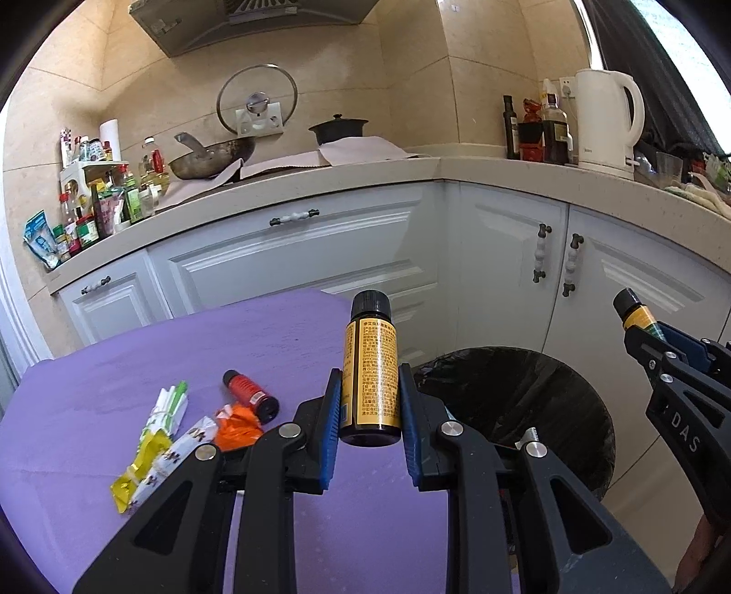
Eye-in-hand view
**More than 40 cm between the camera and the spot at pixel (469,250)? (Y/N)**
Y

**depth of the spot at pixel (375,526)
Measure in centimetres. Leave out the unit.**
12.8

**how far is the spot at pixel (314,406) from the spot at pixel (259,365) in real life
Measure in centimetres. Leave out the unit.**
20.5

**From this vantage point, how far off is the spot at pixel (376,99) in centimetres? Leave out the unit.**
99.8

**Does the spot at pixel (314,406) or the spot at pixel (259,365) sit farther from the camera?**
spot at pixel (259,365)

